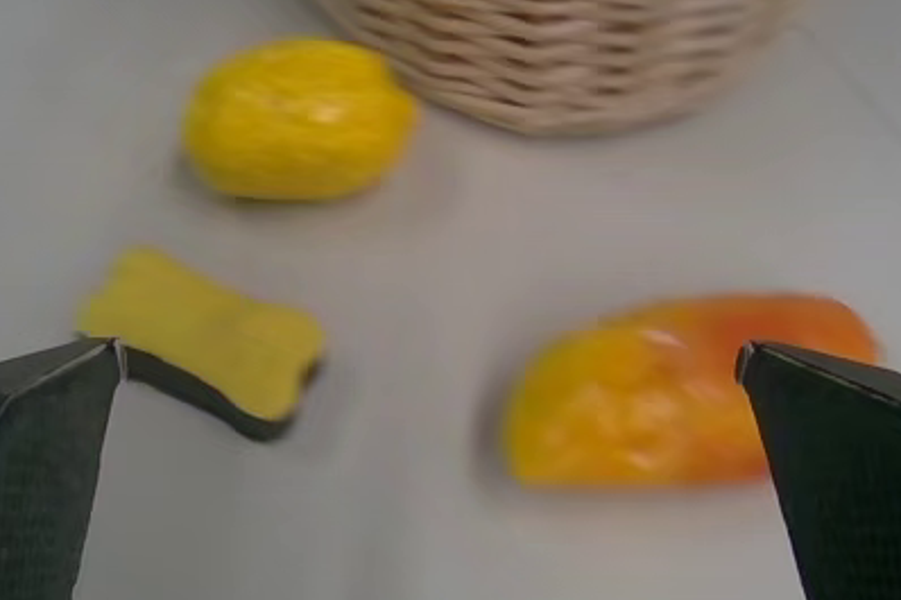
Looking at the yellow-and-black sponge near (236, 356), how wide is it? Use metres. It's about 0.034 m across.
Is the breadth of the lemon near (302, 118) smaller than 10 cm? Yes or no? yes
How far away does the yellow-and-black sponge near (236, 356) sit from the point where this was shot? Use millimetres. The yellow-and-black sponge near (236, 356) sits about 254 mm away.
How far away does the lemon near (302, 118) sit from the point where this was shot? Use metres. 0.274 m or so.
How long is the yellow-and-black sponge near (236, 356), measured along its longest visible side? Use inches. Maybe 2.6 in.
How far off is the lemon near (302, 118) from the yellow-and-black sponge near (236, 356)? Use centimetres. Estimated: 7.6 cm.
